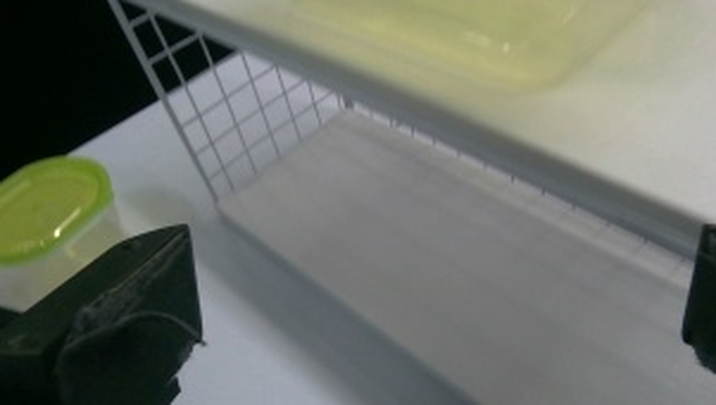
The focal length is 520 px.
For this image, determine the depth of the point at (641, 15).
Options: 94 millimetres | 171 millimetres | 52 millimetres
=> 171 millimetres
How far off is the point at (572, 144) from whoever took this picture?
Options: 1113 millimetres | 133 millimetres | 548 millimetres | 270 millimetres
=> 133 millimetres
The point at (641, 15) is how far from the point at (712, 206)?
Options: 10 millimetres | 43 millimetres | 21 millimetres | 88 millimetres
=> 88 millimetres
The point at (174, 327) closer than 200 millimetres to the lens?
Options: Yes | No
=> Yes
